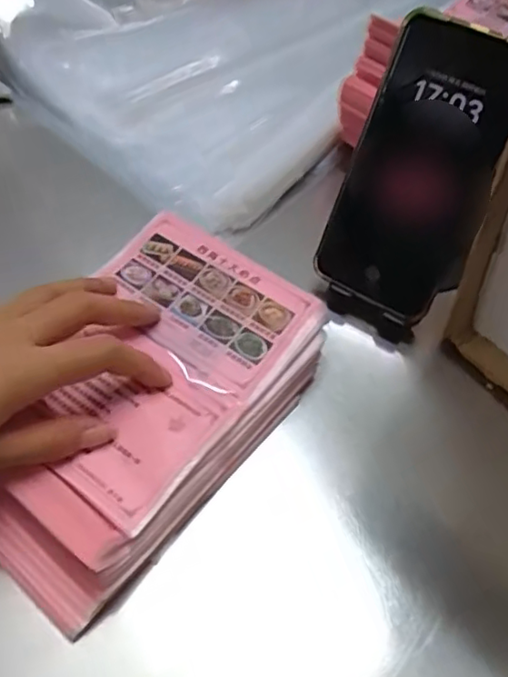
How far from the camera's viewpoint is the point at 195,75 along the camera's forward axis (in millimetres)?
516

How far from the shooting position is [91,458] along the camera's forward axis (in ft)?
0.984

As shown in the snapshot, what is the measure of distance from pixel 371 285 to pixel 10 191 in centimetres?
36.0

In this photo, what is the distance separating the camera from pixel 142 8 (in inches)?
21.12

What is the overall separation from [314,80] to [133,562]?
1.306 ft

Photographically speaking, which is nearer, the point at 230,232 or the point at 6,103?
the point at 230,232

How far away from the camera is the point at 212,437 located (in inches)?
12.07

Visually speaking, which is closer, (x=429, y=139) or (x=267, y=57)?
(x=429, y=139)

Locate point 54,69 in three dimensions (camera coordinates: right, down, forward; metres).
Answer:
(-0.156, -0.210, 0.477)

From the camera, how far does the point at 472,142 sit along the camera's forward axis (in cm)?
32.0

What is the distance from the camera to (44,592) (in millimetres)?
285

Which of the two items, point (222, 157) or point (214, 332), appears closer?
point (214, 332)

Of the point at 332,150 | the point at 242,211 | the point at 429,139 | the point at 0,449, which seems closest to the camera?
the point at 0,449

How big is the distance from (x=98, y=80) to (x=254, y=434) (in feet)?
1.085

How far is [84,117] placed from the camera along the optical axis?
1.623 ft

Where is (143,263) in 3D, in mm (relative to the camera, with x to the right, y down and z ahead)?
(-66, -45, 371)

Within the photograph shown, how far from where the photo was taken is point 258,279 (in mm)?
359

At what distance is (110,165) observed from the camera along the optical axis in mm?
495

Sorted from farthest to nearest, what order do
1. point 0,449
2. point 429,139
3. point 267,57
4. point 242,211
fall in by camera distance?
point 267,57, point 242,211, point 429,139, point 0,449

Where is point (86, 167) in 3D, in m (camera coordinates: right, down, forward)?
(-0.138, -0.141, 0.506)

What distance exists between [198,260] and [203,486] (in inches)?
5.31

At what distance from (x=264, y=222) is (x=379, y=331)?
0.370 ft

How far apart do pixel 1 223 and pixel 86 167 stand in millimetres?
161
